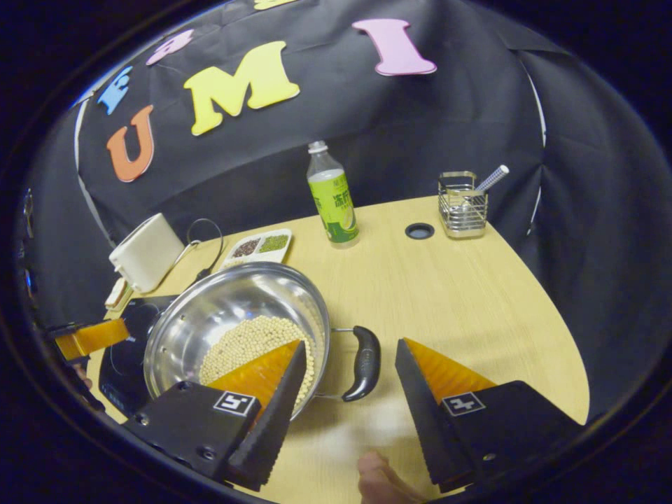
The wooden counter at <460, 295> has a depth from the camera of 253 millimeters.
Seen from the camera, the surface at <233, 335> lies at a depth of 281 millimeters.
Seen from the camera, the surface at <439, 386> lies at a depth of 77 millimeters.
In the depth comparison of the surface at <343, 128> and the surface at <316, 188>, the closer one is the surface at <316, 188>.
